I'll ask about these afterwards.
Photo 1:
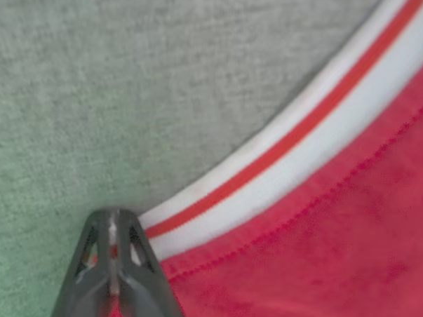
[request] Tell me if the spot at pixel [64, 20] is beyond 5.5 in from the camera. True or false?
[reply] False.
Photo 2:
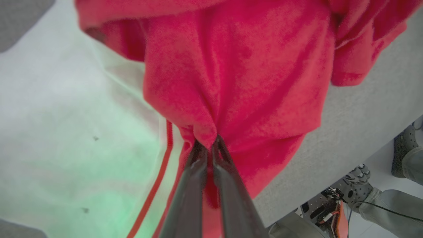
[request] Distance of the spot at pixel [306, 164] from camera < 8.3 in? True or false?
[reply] True.
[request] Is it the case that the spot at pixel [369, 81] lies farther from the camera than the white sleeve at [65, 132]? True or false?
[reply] True.
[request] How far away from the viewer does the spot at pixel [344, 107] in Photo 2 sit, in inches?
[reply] 6.4 in.
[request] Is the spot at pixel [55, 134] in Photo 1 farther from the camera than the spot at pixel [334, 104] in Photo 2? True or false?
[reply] False.
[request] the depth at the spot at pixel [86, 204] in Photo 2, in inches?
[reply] 4.0 in.
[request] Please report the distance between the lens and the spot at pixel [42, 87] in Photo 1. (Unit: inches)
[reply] 2.8 in.
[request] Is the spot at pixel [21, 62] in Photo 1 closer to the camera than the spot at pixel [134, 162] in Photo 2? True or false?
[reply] True.
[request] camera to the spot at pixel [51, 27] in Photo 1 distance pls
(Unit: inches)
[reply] 2.7 in.
